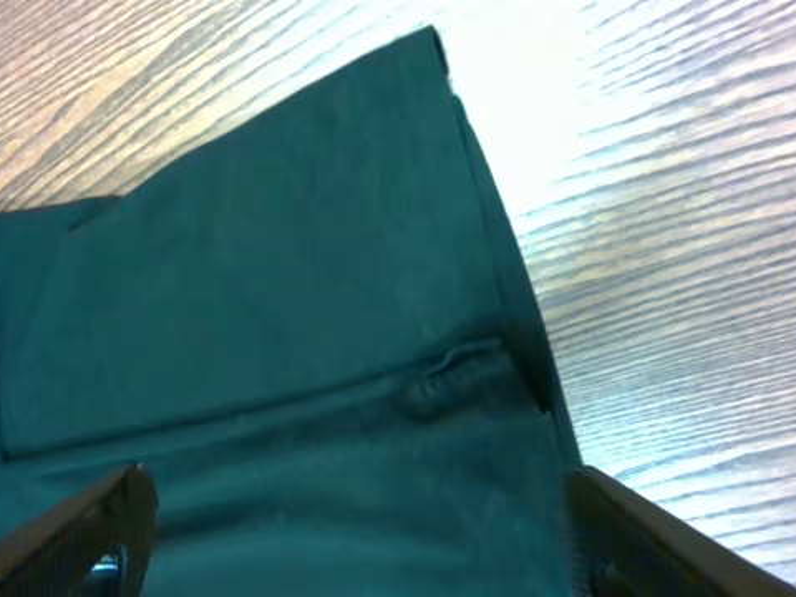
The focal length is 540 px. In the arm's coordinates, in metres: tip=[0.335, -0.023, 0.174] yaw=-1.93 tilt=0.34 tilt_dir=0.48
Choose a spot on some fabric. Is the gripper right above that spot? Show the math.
Fabric: at (254, 325)
Going straight down, the gripper lands at: (451, 295)
Gap right in the picture ≈ -0.108 m
Gap up in the picture ≈ -0.025 m
Picture right, in the arm's axes = (cos(yaw), sin(yaw)) = (cos(-1.93), sin(-1.93)) = (-0.352, -0.936)
Picture up, in the arm's axes = (-sin(yaw), cos(yaw)) = (0.936, -0.352)
Move = gap right · picture right + gap up · picture up = -0.108 · (-0.352, -0.936) + (-0.025) · (0.936, -0.352) = (0.015, 0.110) m
Target = tip + move = (0.335, -0.023) + (0.015, 0.110) = (0.350, 0.087) m
Distance to move = √(0.015² + 0.110²) = 0.111 m
Lined up (within 0.02 m)? 0.111 ≥ 0.02, so no
